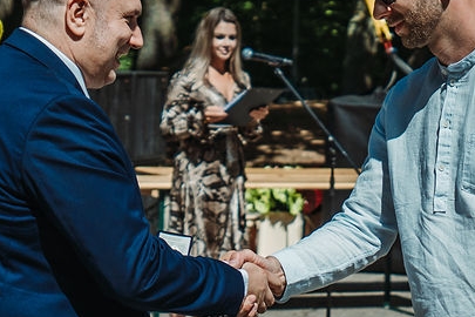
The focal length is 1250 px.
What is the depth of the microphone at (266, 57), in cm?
771.3
